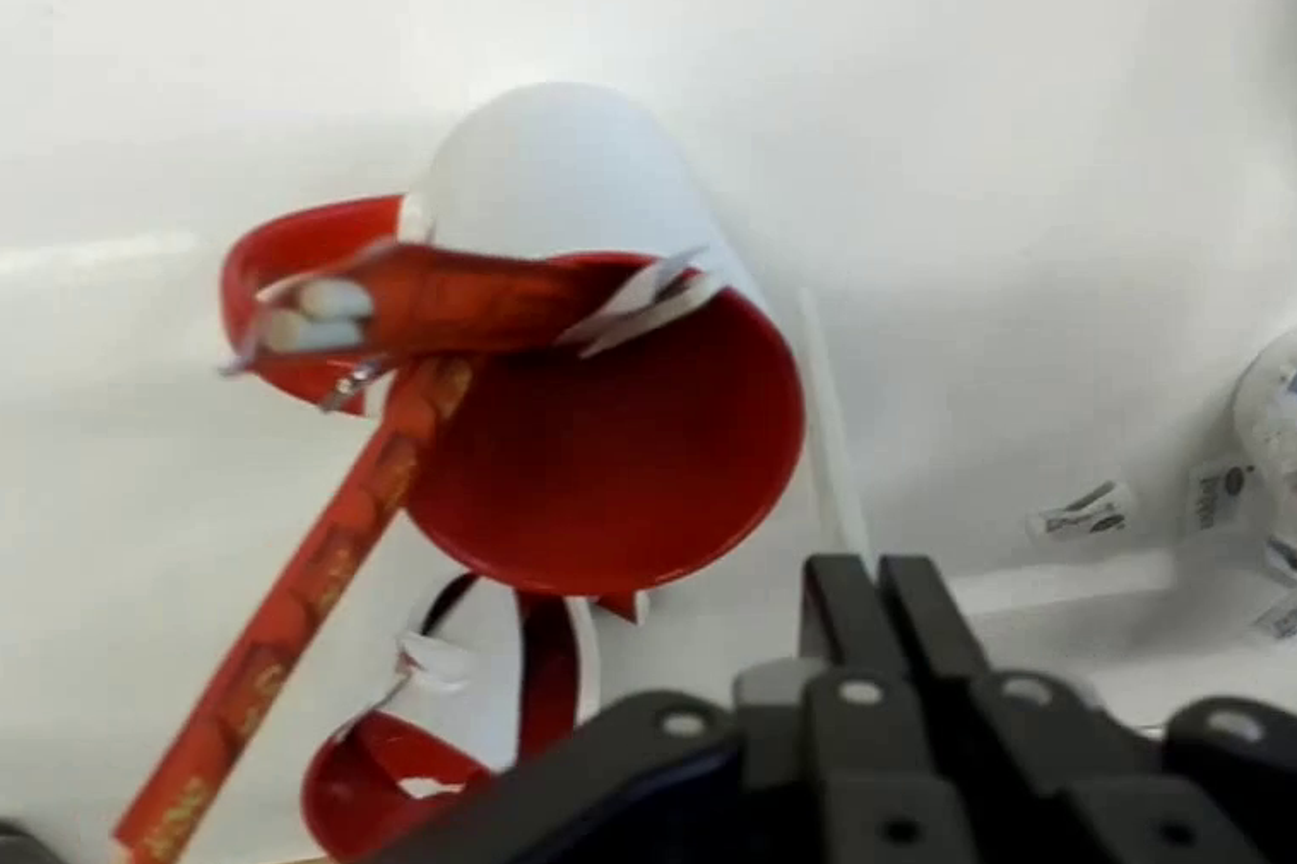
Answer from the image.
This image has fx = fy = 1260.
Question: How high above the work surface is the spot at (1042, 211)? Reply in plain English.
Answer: Relative to the work surface, the height of the spot at (1042, 211) is 0.000 m.

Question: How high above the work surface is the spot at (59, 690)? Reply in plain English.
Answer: The spot at (59, 690) is 0.000 m above the work surface.

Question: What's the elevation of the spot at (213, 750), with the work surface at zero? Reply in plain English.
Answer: Measured up from the work surface, the spot at (213, 750) is at 0.186 m.

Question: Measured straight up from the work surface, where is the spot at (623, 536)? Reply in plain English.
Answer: Relative to the work surface, the height of the spot at (623, 536) is 0.098 m.

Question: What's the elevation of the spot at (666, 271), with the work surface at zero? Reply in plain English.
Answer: Relative to the work surface, the height of the spot at (666, 271) is 0.109 m.

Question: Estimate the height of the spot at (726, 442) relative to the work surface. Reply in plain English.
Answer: Relative to the work surface, the height of the spot at (726, 442) is 0.089 m.

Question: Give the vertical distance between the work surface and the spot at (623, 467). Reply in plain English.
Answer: Relative to the work surface, the height of the spot at (623, 467) is 0.079 m.

